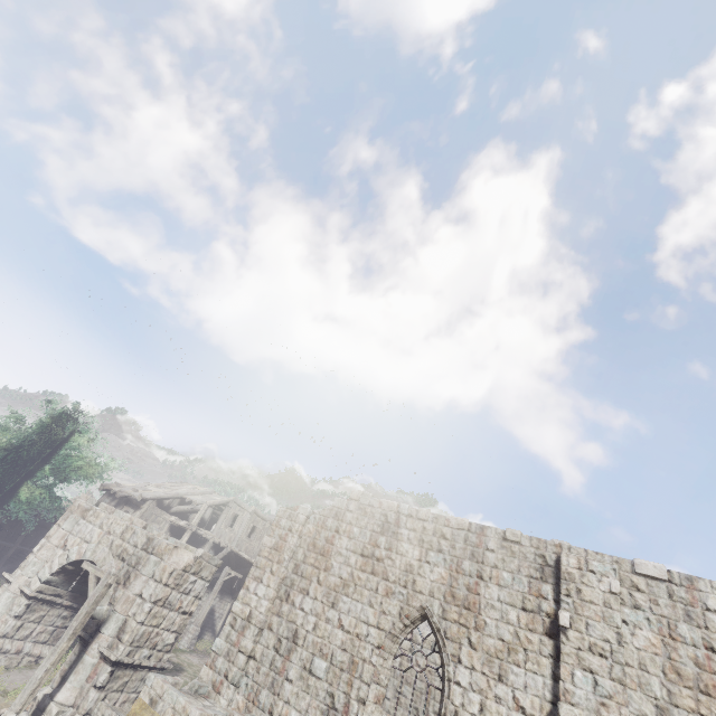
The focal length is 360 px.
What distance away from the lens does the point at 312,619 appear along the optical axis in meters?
11.3

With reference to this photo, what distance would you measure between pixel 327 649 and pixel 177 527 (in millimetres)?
21244

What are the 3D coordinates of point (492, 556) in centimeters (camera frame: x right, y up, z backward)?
(405, -597, -1077)

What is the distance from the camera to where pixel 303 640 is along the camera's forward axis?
11008 millimetres

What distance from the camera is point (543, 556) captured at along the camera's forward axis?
34.0ft

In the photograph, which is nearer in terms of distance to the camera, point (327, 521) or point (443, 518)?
point (443, 518)

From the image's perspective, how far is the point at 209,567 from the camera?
50.3 ft

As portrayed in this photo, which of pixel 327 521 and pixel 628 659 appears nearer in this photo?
pixel 628 659

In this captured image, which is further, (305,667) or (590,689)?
(305,667)

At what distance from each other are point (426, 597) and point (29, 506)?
3219 cm

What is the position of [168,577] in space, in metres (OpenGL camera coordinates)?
(-7.16, -8.30, -13.52)

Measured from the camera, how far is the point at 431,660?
17.2 meters

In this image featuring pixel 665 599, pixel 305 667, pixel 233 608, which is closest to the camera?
pixel 665 599

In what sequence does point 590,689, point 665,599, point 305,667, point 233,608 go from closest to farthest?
point 590,689 < point 665,599 < point 305,667 < point 233,608

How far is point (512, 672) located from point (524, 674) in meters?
0.26

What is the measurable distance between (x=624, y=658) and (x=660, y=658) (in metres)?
0.73

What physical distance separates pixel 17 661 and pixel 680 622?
22.5 m

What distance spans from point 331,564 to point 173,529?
20257 millimetres

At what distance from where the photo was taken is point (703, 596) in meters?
8.70

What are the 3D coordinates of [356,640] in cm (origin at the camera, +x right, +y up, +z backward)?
(-5, -834, -1057)

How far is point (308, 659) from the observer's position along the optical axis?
10.6 metres

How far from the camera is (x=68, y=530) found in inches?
632

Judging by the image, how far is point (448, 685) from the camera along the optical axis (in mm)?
9211
